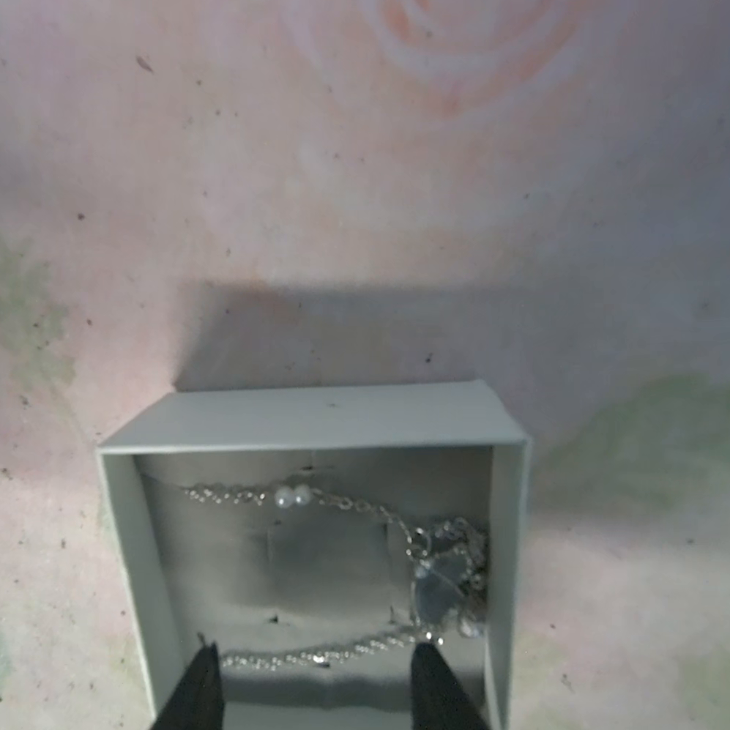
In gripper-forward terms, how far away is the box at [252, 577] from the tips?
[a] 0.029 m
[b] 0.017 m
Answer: a
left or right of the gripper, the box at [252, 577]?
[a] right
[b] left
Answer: b
